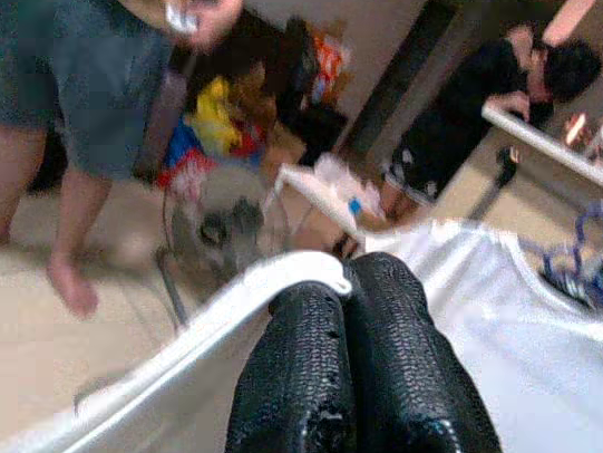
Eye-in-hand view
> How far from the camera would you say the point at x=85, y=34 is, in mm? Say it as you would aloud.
eight hundred eighty-six millimetres
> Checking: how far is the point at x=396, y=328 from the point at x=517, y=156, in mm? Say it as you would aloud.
seven hundred thirty-one millimetres
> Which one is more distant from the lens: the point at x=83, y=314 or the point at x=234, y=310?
the point at x=83, y=314
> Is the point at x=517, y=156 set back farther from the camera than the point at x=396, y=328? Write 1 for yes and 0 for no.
1
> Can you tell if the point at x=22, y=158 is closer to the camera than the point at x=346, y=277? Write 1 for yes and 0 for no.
0
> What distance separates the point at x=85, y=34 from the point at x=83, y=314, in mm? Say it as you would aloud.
seven hundred twenty-seven millimetres
